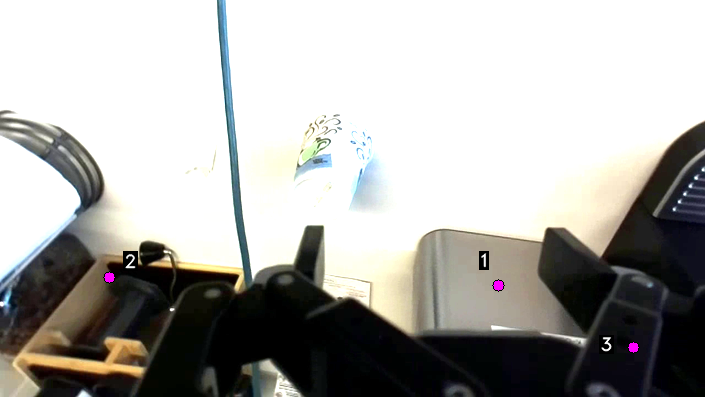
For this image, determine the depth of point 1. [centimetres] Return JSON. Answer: {"estimate_cm": 49.4}
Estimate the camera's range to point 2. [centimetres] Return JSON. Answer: {"estimate_cm": 69.0}
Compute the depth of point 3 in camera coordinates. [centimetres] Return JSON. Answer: {"estimate_cm": 8.3}
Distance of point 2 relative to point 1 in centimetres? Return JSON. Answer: {"estimate_cm": 62.9}
